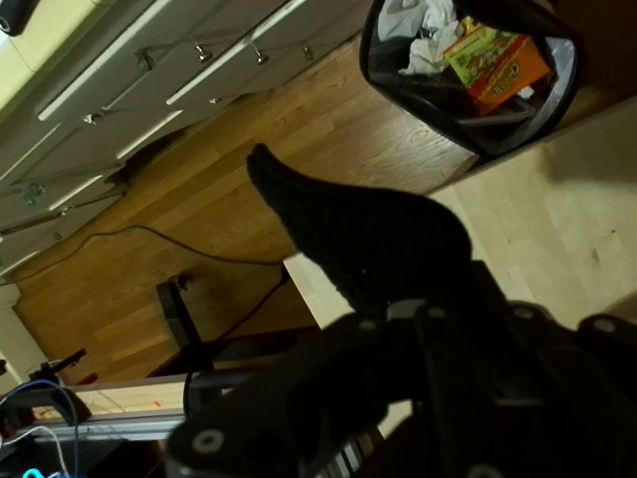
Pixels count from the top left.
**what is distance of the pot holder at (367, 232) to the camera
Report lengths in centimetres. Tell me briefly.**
Roughly 15.9 cm from the viewpoint.

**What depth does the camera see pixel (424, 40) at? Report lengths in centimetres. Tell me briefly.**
It's about 79.0 cm away.

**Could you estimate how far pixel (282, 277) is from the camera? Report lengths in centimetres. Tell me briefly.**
It's roughly 179.3 cm from the lens.

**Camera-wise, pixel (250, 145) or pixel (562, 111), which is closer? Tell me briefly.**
Pixel (562, 111) is nearer.

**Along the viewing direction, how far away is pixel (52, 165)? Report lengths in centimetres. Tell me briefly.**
Looks like 118.1 cm.

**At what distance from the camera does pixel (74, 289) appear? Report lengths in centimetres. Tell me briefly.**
Close to 238.7 cm.

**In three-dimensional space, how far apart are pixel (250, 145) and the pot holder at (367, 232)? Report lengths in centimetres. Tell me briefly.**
I'd say 155.6 cm.

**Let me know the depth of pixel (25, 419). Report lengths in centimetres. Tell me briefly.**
It's 111.8 cm away.

